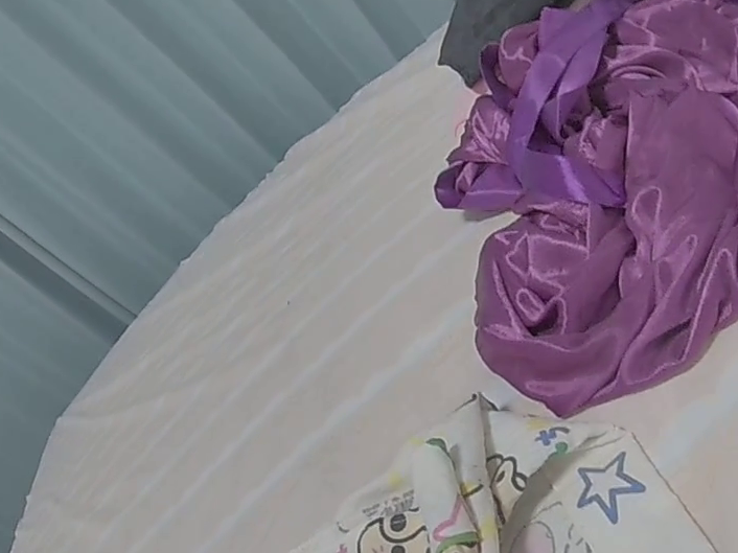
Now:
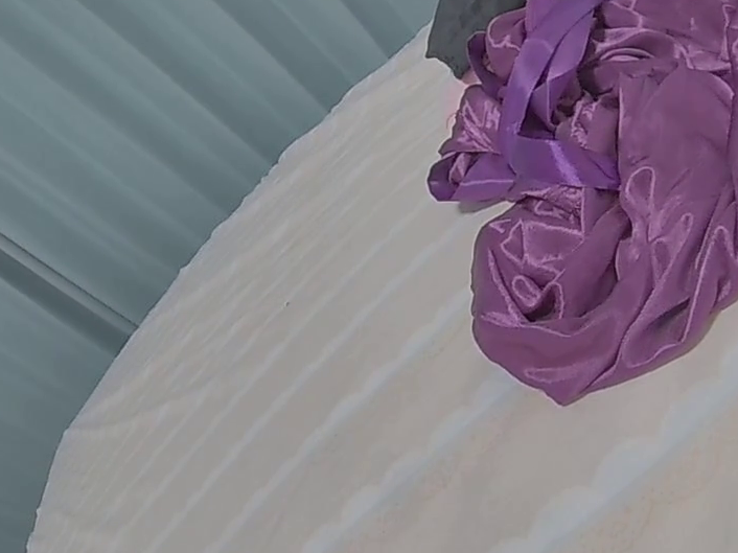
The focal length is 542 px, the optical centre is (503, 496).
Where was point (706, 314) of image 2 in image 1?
[706, 334]
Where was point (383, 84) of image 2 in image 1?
[392, 86]
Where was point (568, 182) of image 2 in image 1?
[575, 198]
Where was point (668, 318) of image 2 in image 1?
[669, 337]
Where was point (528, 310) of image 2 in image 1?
[531, 324]
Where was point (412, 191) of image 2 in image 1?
[419, 196]
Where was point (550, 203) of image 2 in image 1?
[556, 217]
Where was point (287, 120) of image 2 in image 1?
[296, 118]
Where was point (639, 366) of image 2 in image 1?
[638, 383]
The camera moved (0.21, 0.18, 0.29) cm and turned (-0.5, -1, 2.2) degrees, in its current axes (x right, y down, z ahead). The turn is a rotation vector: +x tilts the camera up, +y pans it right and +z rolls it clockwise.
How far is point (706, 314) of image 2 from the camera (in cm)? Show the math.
In image 1: (706, 334)
Lens distortion: too large to triangulate
Depth by eye ≈ 18.1 cm
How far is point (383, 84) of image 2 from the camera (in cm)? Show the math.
In image 1: (392, 86)
Lens distortion: too large to triangulate
Depth by eye ≈ 76.1 cm
